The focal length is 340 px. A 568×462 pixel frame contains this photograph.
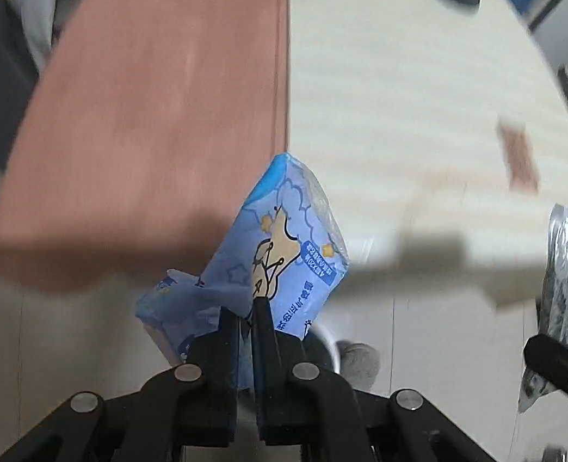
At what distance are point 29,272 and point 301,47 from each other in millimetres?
356

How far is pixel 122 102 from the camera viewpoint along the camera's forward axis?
0.249 m

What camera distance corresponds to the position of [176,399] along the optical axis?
6.4cm

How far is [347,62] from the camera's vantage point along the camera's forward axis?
0.934ft

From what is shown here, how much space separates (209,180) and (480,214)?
228 millimetres

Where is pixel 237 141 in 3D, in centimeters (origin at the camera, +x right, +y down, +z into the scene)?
(-3.5, -6.9, 24.9)

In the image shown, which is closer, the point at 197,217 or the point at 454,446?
the point at 454,446

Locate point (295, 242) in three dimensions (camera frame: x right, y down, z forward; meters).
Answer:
(0.005, 0.005, 0.145)

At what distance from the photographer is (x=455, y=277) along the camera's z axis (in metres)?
0.298

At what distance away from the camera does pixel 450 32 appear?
1.065ft

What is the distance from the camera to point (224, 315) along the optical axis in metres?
0.112

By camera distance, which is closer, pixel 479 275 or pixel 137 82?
pixel 137 82

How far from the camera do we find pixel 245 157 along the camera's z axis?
0.807 ft

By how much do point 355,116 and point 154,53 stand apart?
0.641ft

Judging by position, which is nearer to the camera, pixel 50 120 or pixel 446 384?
pixel 50 120

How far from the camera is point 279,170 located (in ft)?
0.514

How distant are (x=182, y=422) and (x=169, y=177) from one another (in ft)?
0.662
